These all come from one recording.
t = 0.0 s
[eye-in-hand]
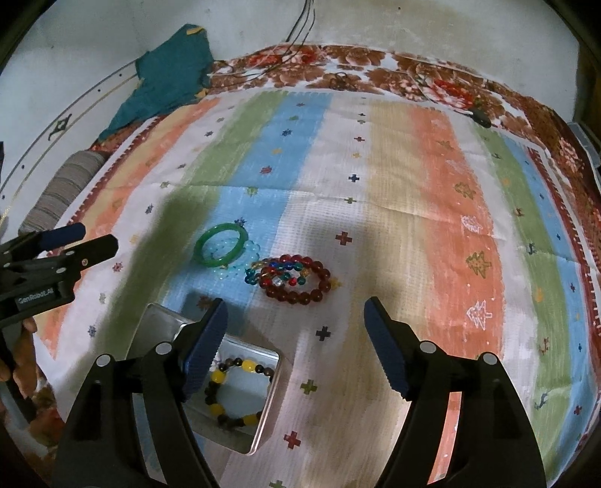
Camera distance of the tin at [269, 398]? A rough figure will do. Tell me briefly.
It's 14 centimetres away.
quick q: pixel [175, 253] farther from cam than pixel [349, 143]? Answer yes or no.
No
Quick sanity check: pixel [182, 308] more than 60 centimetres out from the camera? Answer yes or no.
No
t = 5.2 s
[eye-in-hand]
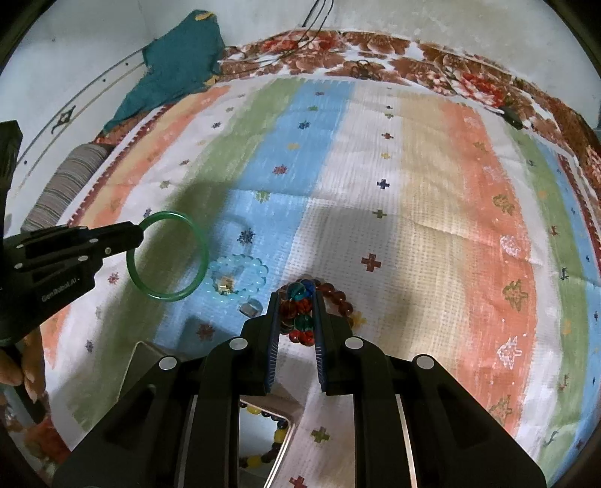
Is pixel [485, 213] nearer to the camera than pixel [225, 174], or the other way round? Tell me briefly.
Closer: pixel [485, 213]
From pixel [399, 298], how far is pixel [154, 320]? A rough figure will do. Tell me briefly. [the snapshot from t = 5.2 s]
~27 centimetres
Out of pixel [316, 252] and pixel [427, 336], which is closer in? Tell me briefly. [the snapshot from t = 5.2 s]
Pixel [427, 336], I think.
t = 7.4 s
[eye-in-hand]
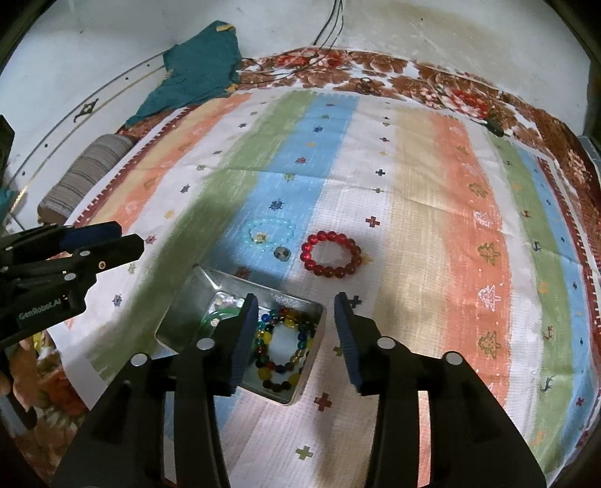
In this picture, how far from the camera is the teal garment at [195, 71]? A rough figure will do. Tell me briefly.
It's about 66 centimetres away.
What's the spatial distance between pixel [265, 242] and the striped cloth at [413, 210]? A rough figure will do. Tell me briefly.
Somewhere around 22 centimetres.
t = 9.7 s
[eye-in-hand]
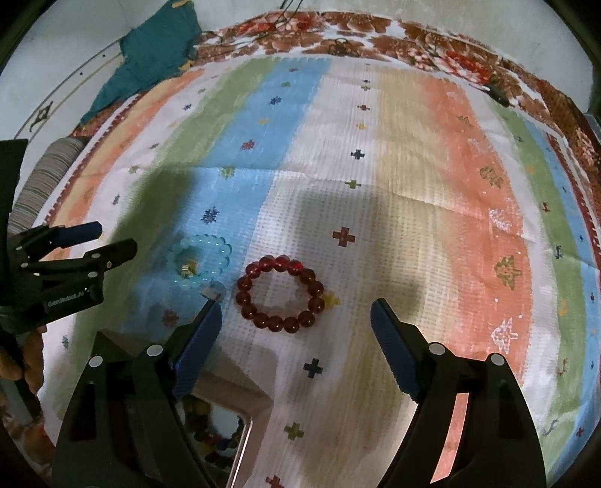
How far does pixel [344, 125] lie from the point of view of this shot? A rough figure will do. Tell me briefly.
Estimated at 28 centimetres.
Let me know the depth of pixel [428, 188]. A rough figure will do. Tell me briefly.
I'd say 22 centimetres.
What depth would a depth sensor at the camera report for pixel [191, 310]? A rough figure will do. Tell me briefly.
Somewhere near 19 centimetres.
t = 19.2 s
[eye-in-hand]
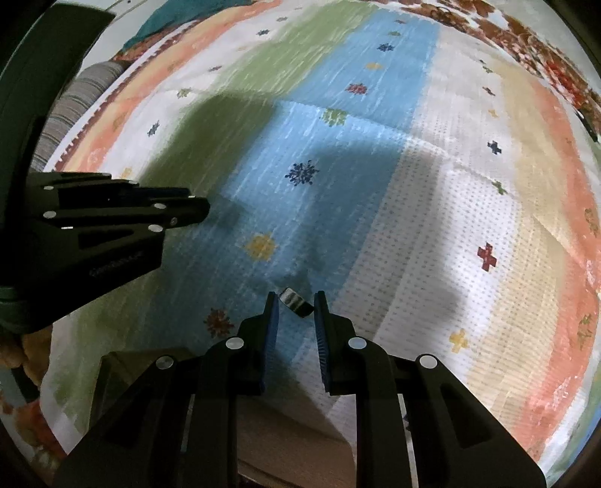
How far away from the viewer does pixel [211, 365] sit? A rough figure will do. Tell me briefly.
I'd estimate 6 centimetres.
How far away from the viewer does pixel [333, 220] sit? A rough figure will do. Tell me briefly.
Roughly 14 centimetres.
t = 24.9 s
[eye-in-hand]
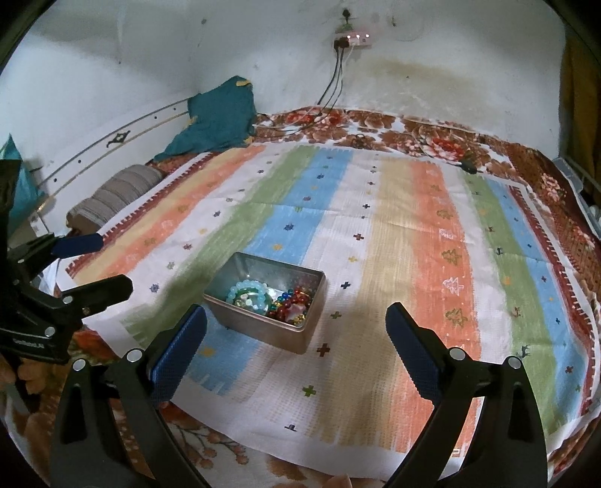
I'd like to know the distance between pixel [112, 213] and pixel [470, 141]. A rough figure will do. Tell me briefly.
Just about 139 centimetres.
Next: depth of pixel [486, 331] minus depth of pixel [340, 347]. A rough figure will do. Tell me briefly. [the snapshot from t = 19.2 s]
My estimate is 3 centimetres.
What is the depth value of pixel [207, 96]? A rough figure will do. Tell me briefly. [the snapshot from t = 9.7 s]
I'd say 36 centimetres.
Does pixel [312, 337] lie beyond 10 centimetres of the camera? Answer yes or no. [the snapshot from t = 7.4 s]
Yes
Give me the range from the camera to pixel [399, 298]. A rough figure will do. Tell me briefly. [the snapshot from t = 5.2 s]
Depth: 20 centimetres.
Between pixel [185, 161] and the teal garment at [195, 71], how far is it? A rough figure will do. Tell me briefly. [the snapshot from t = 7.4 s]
I get 58 centimetres.
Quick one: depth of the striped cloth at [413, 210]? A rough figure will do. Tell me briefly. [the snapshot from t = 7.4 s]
Its depth is about 31 centimetres.
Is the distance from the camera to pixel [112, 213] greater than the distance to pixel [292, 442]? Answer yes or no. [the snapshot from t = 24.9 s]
Yes
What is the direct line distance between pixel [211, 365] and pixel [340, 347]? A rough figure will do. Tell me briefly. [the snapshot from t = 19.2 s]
~5 centimetres
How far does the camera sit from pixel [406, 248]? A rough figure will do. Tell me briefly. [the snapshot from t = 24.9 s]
About 40 centimetres from the camera.
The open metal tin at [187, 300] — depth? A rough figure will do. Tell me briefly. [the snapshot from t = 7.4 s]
Close to 22 centimetres.
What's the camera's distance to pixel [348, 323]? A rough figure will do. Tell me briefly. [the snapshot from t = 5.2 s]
10 centimetres, roughly.
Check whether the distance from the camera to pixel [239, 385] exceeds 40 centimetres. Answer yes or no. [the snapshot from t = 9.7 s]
No
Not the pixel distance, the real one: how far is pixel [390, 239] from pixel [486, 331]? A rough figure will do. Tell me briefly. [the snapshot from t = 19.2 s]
Around 9 centimetres, point to point.
